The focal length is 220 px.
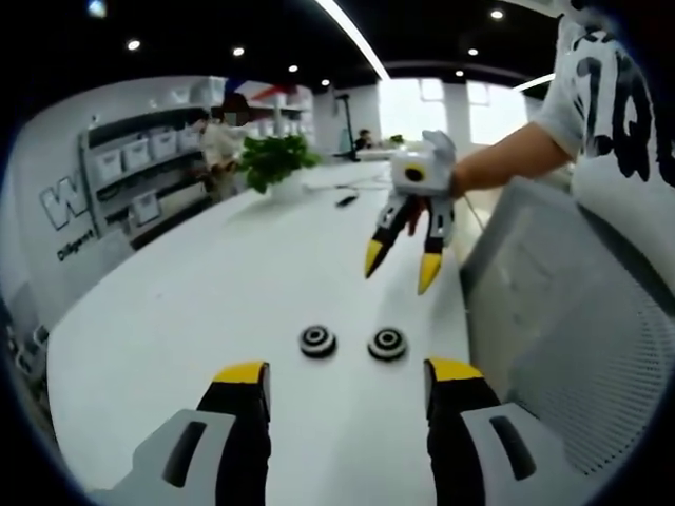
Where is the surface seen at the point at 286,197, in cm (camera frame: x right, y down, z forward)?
(-22.8, -24.8, 86.6)

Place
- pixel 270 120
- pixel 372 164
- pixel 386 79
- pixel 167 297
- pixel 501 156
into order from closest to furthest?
pixel 501 156, pixel 167 297, pixel 372 164, pixel 270 120, pixel 386 79

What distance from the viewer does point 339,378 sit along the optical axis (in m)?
0.214

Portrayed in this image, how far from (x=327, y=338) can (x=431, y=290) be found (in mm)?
176

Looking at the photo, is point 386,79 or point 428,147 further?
point 386,79

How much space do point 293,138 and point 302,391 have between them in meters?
0.856

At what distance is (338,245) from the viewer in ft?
1.603

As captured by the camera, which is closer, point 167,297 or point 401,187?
point 401,187

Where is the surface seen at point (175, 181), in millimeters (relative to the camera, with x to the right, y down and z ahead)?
(-2009, -927, 2030)

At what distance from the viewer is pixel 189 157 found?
1956 mm

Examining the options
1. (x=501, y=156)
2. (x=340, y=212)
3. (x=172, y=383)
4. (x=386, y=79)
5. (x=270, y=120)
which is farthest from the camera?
(x=386, y=79)

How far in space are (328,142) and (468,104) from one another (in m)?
3.210

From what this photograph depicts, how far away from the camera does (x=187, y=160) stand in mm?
2060

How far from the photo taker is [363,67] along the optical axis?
360.8 centimetres

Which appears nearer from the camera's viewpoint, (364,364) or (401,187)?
(364,364)

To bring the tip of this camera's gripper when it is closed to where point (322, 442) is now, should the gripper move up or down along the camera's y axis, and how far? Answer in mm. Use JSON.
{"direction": "down", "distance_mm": 107}

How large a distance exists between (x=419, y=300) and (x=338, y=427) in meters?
0.205

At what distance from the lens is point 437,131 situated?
23.0 centimetres

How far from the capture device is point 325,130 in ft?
14.195

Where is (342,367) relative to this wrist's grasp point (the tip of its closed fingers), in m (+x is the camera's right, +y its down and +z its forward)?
(-0.004, 0.062, 0.112)

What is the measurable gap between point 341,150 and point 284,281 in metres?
2.000

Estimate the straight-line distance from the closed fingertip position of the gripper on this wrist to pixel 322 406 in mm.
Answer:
116

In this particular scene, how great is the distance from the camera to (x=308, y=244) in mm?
511

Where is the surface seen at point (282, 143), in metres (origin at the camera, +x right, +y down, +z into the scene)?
(-0.232, -0.442, 0.760)

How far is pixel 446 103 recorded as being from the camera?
3.484m

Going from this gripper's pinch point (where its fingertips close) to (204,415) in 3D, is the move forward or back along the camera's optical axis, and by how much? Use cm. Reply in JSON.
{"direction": "back", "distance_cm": 6.3}

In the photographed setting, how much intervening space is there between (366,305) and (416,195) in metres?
0.169
